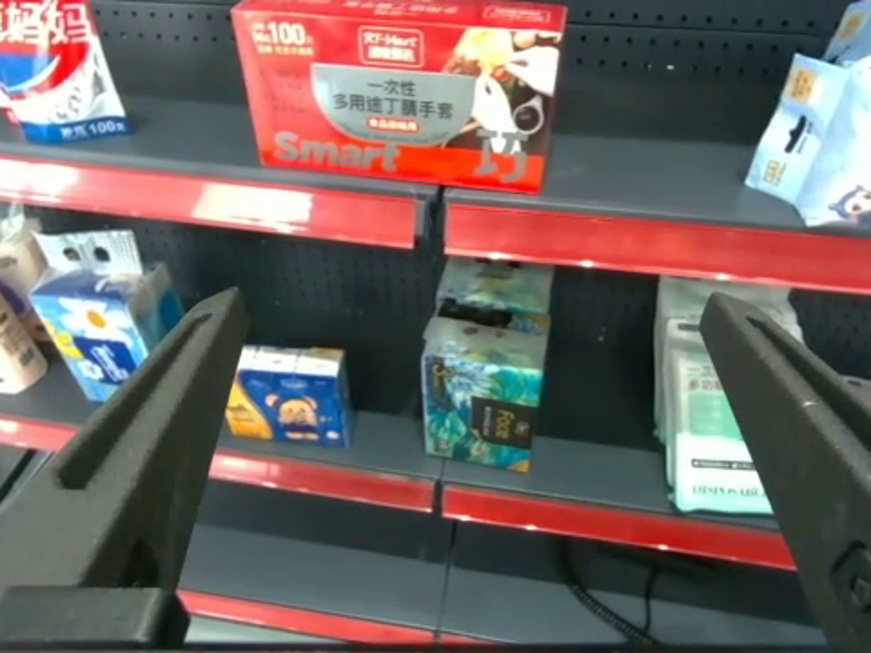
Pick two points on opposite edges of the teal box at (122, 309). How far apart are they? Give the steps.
Physical span ~ 15.8 cm
Opposite edges: (57, 347), (169, 283)
Span in pixels = sqrt((169 - 57)**2 + (347 - 283)**2) = 129 px
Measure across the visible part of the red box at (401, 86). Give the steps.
Physical span ~ 23.4 cm
Opposite edges: (243, 72), (554, 100)
Span in pixels = sqrt((554 - 243)**2 + (100 - 72)**2) = 312 px
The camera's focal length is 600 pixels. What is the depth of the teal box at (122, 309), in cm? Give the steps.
Depth = focal length * physical span / span in pixels = 600 * 15.8 / 129 = 73.5 cm
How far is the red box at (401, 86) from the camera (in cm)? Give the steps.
Depth = focal length * physical span / span in pixels = 600 * 23.4 / 312 = 45.0 cm
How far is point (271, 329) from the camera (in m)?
0.919
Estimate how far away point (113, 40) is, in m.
0.714
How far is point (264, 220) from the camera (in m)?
0.489
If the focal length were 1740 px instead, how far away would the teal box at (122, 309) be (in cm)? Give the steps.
Depth = focal length * physical span / span in pixels = 1740 * 15.8 / 129 = 213.1 cm
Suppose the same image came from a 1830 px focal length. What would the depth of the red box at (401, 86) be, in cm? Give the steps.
Depth = focal length * physical span / span in pixels = 1830 * 23.4 / 312 = 137.2 cm
